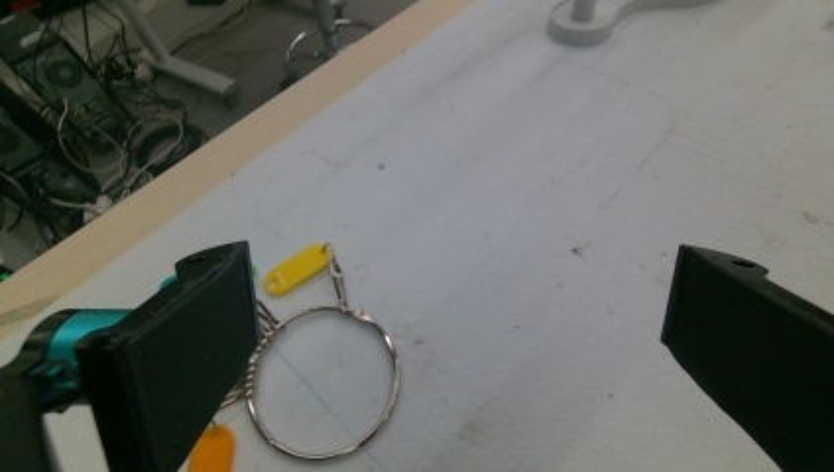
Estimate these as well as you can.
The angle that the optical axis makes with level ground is 55°.
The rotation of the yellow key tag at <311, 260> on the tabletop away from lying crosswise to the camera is 34°.
